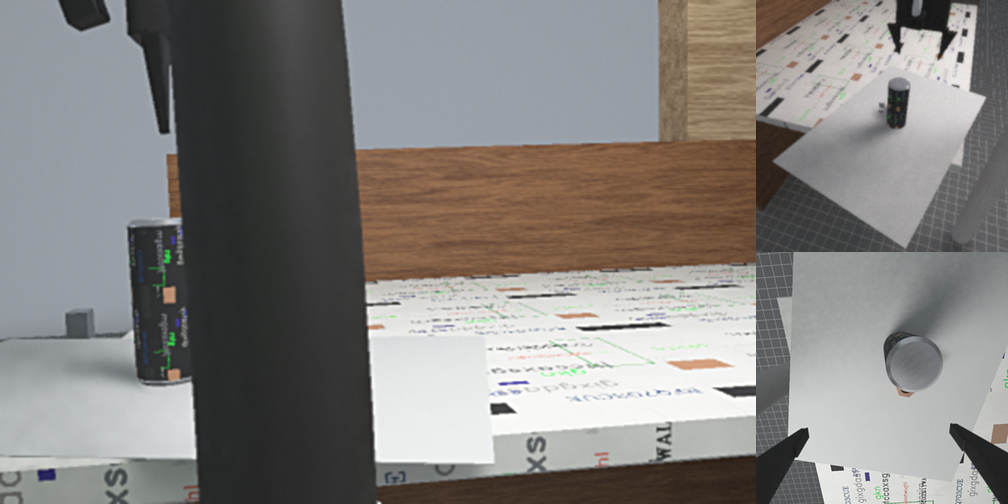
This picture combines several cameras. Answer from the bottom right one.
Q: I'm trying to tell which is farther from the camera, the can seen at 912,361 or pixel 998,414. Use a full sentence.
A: From the camera's viewpoint, the farther of the can seen at 912,361 and pixel 998,414 is pixel 998,414.
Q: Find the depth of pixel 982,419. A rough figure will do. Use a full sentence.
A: Seen from the camera, pixel 982,419 lies at a depth of 32 centimeters.
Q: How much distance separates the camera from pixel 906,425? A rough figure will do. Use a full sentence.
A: In this image, the depth of pixel 906,425 is roughly 32 centimeters.
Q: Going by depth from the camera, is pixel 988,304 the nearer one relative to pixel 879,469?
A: yes
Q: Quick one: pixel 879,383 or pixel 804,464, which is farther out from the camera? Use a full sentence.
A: Between pixel 804,464 and pixel 879,383, the object deeper in the scene is pixel 804,464.
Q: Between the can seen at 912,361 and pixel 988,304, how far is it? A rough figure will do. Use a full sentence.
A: The real-world distance between pixel 988,304 and the can seen at 912,361 is approximately 20 centimeters.
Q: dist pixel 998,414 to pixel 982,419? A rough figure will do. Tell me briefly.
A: The distance separating pixel 998,414 and pixel 982,419 is roughly 3 centimeters.
